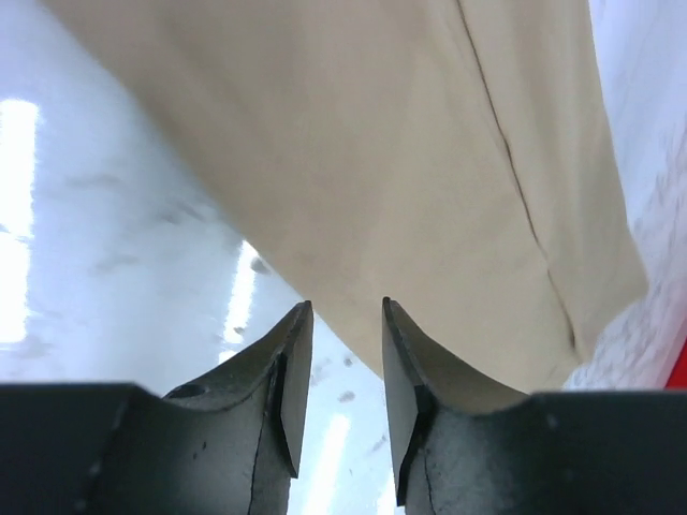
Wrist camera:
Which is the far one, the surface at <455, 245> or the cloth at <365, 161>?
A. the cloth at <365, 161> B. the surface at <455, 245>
B. the surface at <455, 245>
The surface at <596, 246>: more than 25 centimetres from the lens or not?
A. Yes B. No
A. Yes
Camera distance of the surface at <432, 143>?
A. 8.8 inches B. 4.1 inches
A. 8.8 inches
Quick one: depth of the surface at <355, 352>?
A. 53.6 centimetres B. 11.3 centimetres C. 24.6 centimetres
C. 24.6 centimetres
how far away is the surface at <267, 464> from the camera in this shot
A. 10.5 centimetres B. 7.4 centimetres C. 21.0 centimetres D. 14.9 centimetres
B. 7.4 centimetres
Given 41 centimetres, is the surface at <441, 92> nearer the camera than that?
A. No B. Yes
B. Yes
